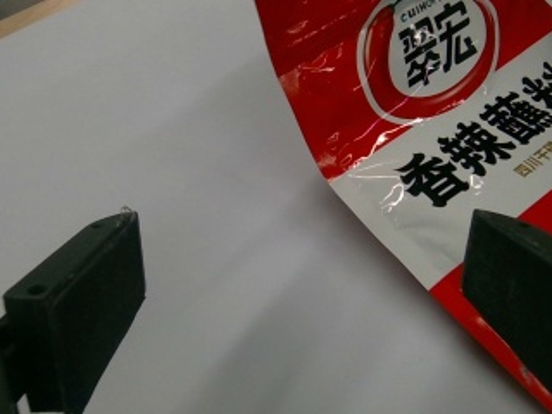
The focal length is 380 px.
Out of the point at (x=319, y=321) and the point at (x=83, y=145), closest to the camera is the point at (x=319, y=321).
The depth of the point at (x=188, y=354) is 15.1 centimetres.
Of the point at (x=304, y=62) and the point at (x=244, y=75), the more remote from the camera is the point at (x=244, y=75).
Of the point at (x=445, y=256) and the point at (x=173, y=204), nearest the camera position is the point at (x=445, y=256).
